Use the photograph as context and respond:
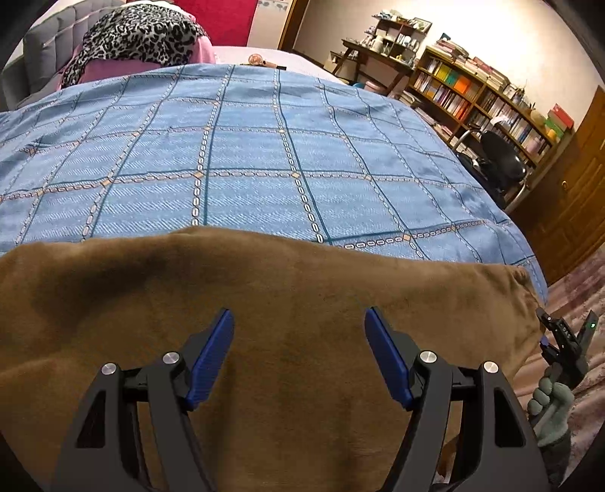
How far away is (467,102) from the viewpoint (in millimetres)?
1401

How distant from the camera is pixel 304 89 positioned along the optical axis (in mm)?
505

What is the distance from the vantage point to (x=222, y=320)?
0.101 meters

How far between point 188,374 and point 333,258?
146mm

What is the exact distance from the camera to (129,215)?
7.91 inches

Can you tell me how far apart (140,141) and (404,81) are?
9.106 feet

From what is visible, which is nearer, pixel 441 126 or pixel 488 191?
pixel 488 191

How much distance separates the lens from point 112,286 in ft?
0.404

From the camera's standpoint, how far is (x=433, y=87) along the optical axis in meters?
1.670

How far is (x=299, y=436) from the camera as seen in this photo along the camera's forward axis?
4.42 inches

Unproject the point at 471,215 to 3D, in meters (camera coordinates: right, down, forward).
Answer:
(0.382, -0.077, 0.407)

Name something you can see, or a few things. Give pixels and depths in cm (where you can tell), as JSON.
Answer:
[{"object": "blue checked cover", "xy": [264, 151], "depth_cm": 32.8}, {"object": "bookshelf", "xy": [472, 90]}, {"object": "patterned rug", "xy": [582, 287]}, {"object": "black office chair", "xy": [498, 159]}]

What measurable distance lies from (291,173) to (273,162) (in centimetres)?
3.2

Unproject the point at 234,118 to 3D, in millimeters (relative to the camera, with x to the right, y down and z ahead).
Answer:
(-118, -244, 367)

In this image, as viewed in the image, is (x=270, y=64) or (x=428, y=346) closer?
(x=428, y=346)

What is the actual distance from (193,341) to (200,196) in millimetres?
201

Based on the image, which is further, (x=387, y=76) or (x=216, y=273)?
(x=387, y=76)

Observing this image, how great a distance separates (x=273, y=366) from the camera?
0.443 ft
